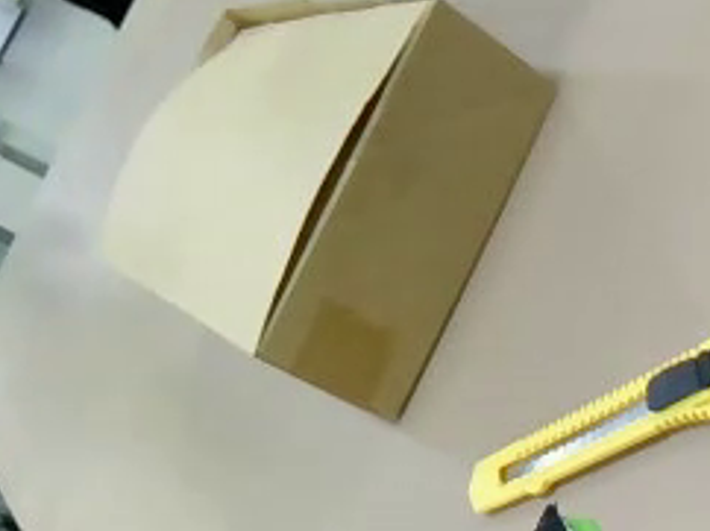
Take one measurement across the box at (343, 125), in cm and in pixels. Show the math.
Real span ≈ 18.0 cm
Opposite edges: (235, 342), (406, 1)
Apparent span = √((406 - 235)² + (342 - 1)²) = 381 px
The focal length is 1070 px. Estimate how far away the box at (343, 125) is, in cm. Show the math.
Depth = focal length × real span / apparent span = 1070 × 18.0 / 381 = 50.6 cm
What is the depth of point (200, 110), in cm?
63.5
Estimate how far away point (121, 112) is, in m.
1.036
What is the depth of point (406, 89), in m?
0.471
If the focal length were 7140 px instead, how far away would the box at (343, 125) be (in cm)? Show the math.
Depth = focal length × real span / apparent span = 7140 × 18.0 / 381 = 337.3 cm
